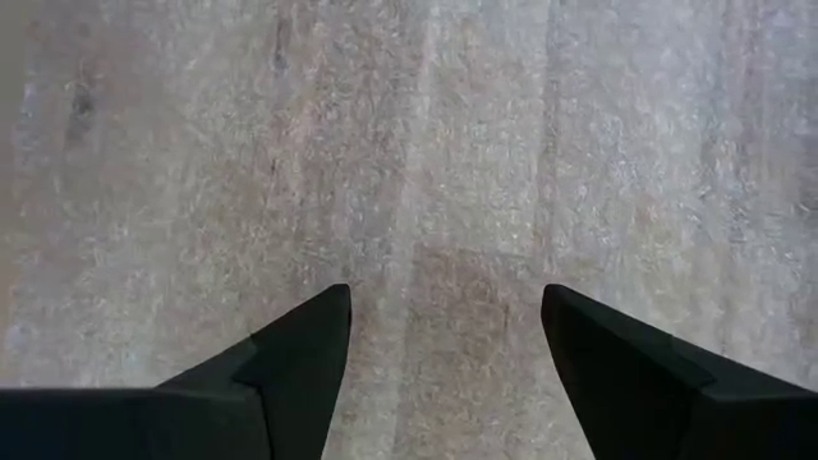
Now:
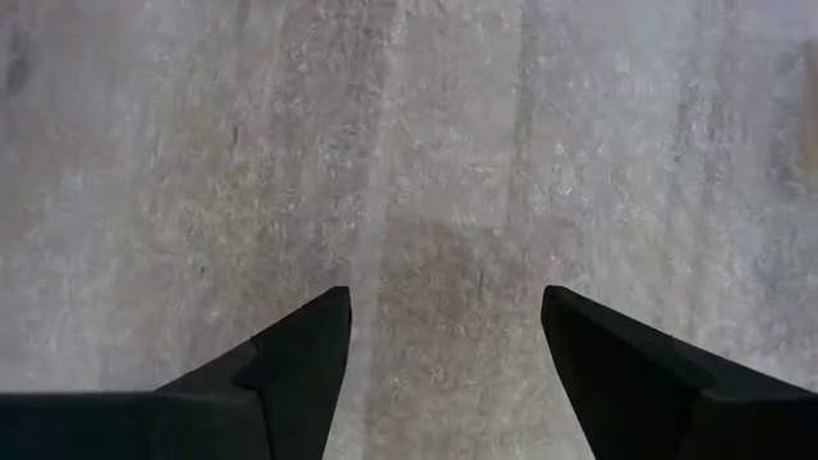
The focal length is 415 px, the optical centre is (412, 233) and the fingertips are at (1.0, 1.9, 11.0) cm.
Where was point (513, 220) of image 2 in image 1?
[537, 261]
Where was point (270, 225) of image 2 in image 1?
[300, 267]
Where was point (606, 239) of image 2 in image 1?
[631, 279]
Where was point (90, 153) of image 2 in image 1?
[135, 203]
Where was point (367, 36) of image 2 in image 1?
[394, 86]
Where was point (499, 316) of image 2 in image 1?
[523, 356]
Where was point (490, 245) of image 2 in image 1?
[513, 287]
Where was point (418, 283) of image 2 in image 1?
[442, 324]
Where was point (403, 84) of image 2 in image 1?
[428, 131]
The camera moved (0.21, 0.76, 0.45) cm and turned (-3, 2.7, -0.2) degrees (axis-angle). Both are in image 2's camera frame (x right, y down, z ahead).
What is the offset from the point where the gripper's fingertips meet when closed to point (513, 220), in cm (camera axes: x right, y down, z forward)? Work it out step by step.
Same point in image 1: (537, 261)
Lens distortion: small
Without the rotation = (537, 261) rotated by (3, -2.7, 0.2) degrees = (516, 239)
Disparity in y = 239 - 220 = 19 px
Pixels from centre = 239 - 233 = 6 px
Depth = (focal length · move down - pixels from centre · move ahead) / disparity = (415 · 0.76 - 6 · 0.45) / 19 = (315.4 - 2.7) / 19 = 312.7 / 19 = 16.5 cm
Right of the camera = (x - centre x) · depth / focal length = (513 - 412) · 16.5 / 415 = 4.0 cm
Down from the camera = (y - centre y) · depth / focal length = (220 - 233) · 16.5 / 415 = -0.5 cm
From the fingertips = (right, down, depth) - fingertips = (4.0, -0.5, 16.5) - (1.0, 1.9, 11.0) = (3.0, -2.4, 5.5) cm
If I closed now, would that point be between the fingertips? no
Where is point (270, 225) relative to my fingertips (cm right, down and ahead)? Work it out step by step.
Same point in image 1: (300, 267)
Lens distortion: small
Without the rotation = (300, 267) rotated by (3, -2.7, 0.2) degrees = (279, 245)
Disparity in y = 245 - 225 = 20 px
Pixels from centre = 245 - 233 = 12 px
Depth = (focal length · move down - pixels from centre · move ahead) / disparity = (415 · 0.76 - 12 · 0.45) / 20 = (315.4 - 5.4) / 20 = 310 / 20 = 15.5 cm
Right of the camera = (x - centre x) · depth / focal length = (270 - 412) · 15.5 / 415 = -5.3 cm
Down from the camera = (y - centre y) · depth / focal length = (225 - 233) · 15.5 / 415 = -0.3 cm
From the fingertips = (right, down, depth) - fingertips = (-5.3, -0.3, 15.5) - (1.0, 1.9, 11.0) = (-6.3, -2.2, 4.5) cm
If I closed now, would that point be between the fingertips? no
